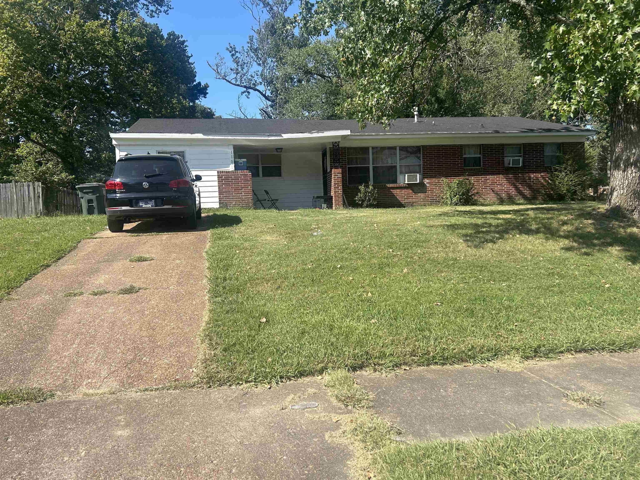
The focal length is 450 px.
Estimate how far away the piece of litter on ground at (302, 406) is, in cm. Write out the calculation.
Edges: (290, 408), (318, 403)
Actual size ≈ 21.2 cm
Apparent size = √((318 − 290)² + (408 − 403)²) = 28 px
Distance from the camera = focal length × actual size / apparent size = 450 × 21.2 / 28 = 340.7 cm
